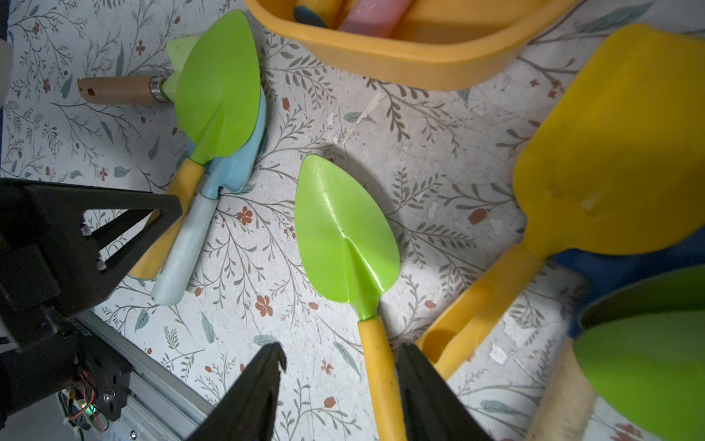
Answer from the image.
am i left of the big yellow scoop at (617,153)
yep

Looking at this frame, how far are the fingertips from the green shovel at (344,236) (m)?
roughly 0.093 m

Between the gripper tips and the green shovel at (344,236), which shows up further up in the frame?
the green shovel at (344,236)

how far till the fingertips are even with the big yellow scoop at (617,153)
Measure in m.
roughly 0.059 m

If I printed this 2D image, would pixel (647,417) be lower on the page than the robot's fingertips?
yep

